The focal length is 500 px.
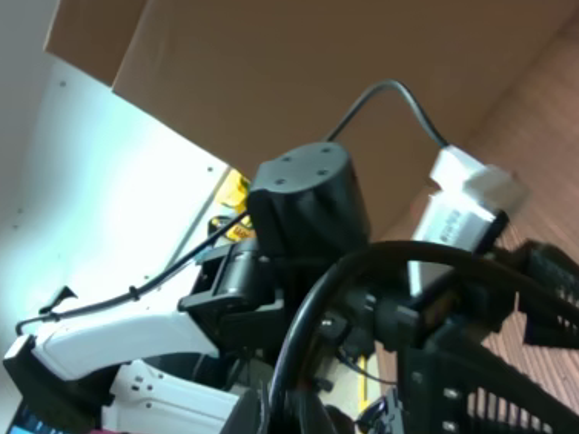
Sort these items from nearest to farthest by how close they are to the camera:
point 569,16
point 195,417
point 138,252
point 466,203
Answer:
point 466,203
point 195,417
point 569,16
point 138,252

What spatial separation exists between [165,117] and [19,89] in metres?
1.820

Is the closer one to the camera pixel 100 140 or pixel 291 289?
pixel 291 289

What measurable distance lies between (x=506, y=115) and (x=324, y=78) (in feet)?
1.000

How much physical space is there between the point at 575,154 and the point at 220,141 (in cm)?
59.9

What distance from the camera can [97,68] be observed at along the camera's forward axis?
0.941 meters

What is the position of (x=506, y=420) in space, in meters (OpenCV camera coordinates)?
(0.099, 0.094, 0.227)

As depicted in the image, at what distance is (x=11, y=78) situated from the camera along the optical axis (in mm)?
2350

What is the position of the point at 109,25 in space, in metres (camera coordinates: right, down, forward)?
(-0.321, -0.342, 0.889)

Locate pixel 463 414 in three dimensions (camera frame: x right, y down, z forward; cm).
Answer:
(8.3, 9.5, 23.7)

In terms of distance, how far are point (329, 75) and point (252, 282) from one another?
23.82 inches

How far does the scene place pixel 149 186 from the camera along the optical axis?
8.711 ft

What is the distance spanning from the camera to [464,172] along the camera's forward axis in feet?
0.812

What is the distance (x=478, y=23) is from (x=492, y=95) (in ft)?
0.404

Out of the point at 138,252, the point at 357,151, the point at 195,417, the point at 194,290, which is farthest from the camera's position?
the point at 138,252

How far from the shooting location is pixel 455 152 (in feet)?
0.868

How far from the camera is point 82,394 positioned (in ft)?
1.496

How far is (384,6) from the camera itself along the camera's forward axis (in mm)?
803

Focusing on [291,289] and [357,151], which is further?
[357,151]

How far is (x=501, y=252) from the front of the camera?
0.950ft

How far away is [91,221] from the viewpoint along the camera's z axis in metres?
2.739

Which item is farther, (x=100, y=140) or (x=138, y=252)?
(x=138, y=252)

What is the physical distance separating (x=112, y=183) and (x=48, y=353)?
2.340m
